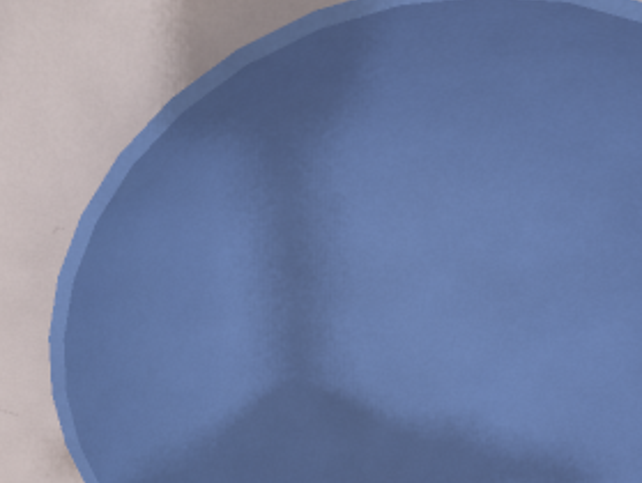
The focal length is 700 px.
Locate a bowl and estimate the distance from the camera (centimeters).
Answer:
(452, 307), 17.2 centimeters

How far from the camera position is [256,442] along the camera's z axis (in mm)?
181

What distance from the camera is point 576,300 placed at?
0.574 ft

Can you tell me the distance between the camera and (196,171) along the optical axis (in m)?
0.138

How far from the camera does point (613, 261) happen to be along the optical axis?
16.9cm

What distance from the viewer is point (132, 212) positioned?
0.133 metres

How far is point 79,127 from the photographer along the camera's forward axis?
0.149 meters

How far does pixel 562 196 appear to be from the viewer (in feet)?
0.533

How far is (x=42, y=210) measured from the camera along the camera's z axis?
6.14 inches
